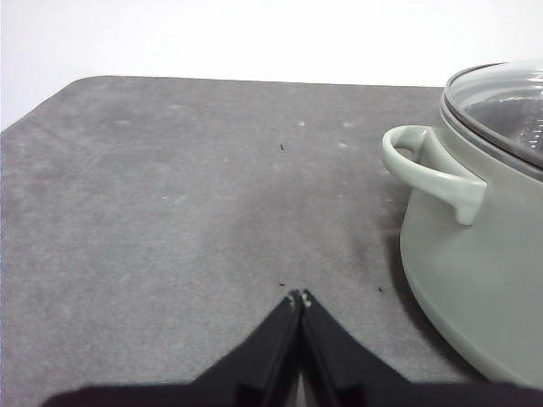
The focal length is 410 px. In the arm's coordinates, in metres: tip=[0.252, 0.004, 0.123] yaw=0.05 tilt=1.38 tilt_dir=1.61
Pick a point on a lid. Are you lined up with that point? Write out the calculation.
Lid: pixel (525, 105)
Spot straight below the gripper: below the picture
Offset right in the picture: about 0.167 m
Offset up in the picture: about 0.206 m
Picture right, in the arm's axes = (cos(yaw), sin(yaw)) = (cos(0.05), sin(0.05)) = (0.999, 0.050)
Picture up, in the arm's axes = (-sin(yaw), cos(yaw)) = (-0.050, 0.999)
Move = offset right * picture right + offset up * picture up = 0.167 * (0.999, 0.050) + 0.206 * (-0.050, 0.999) = (0.157, 0.214) m
Target = tip + move = (0.252, 0.004) + (0.157, 0.214) = (0.409, 0.218) m
Distance to move = sqrt(0.157^2 + 0.214^2) = 0.265 m
Lined up (within 0.02 m)? 0.265 >= 0.02, so no
